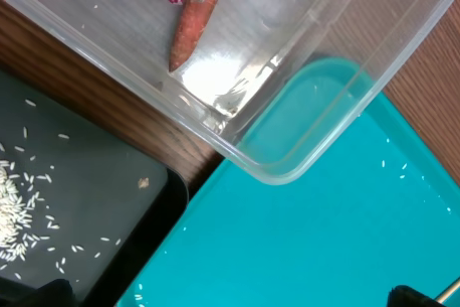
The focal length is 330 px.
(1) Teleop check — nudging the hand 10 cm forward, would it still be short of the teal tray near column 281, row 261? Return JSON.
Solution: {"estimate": true}
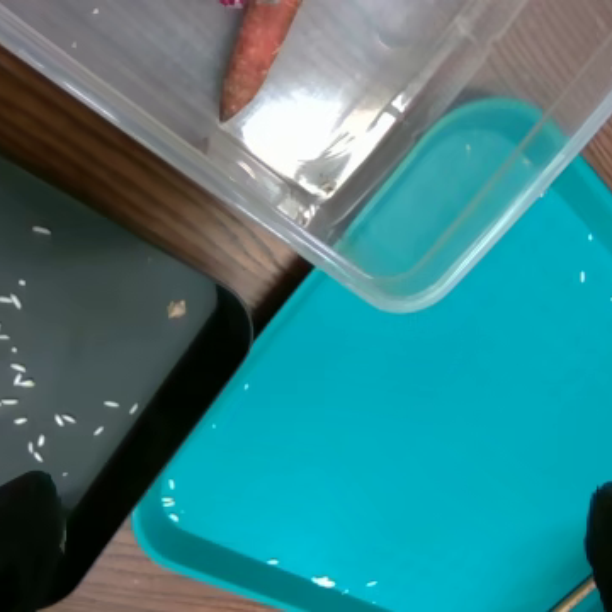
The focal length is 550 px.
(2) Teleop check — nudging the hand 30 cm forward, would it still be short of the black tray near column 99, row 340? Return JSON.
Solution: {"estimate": false}
